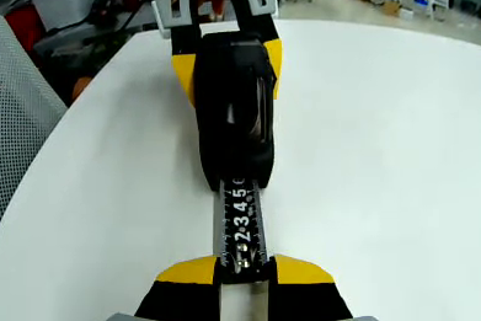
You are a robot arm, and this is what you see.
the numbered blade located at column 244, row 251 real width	2.2 cm
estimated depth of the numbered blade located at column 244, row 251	11.8 cm
